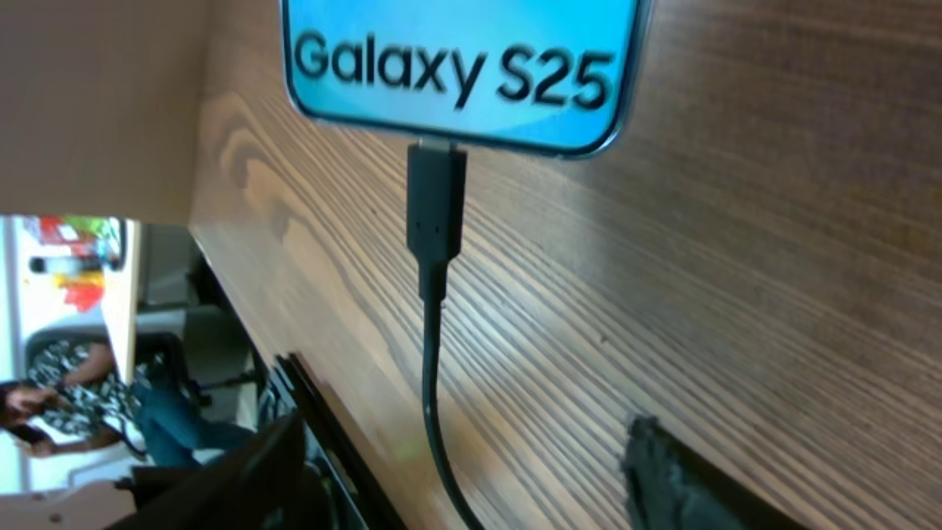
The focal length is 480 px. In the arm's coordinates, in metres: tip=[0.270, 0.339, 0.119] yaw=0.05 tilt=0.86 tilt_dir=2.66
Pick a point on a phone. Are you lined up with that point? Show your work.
Phone: at (505, 74)
Going straight down, the gripper lands at: (702, 346)
Offset right in the picture ≈ 0.013 m (as if seen from straight overhead; perspective puts the point's pixel left of the landing spot)
Offset up in the picture ≈ 0.067 m
Picture right, in the arm's axes = (cos(yaw), sin(yaw)) = (cos(0.05), sin(0.05)) = (0.999, 0.050)
Picture up, in the arm's axes = (-sin(yaw), cos(yaw)) = (-0.050, 0.999)
Move = offset right × picture right + offset up × picture up = 0.013 × (0.999, 0.050) + 0.067 × (-0.050, 0.999) = (0.010, 0.068) m
Goal = tip + move = (0.270, 0.339) + (0.010, 0.068) = (0.280, 0.407) m
Distance to move = √(0.010² + 0.068²) = 0.069 m
Lined up (within 0.02 m)? 0.069 ≥ 0.02, so no
